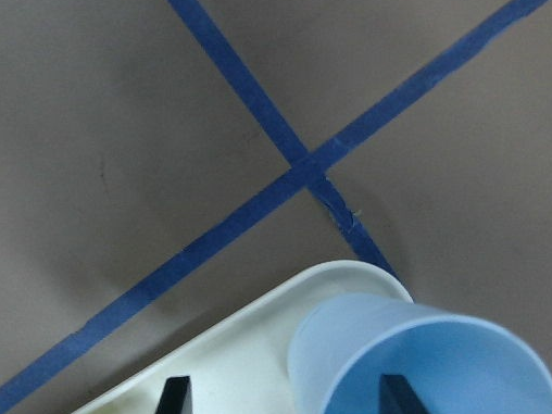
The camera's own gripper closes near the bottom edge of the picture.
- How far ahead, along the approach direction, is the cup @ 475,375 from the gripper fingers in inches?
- approx. 0.9 inches
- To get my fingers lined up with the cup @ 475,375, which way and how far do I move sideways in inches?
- 2.8 inches right
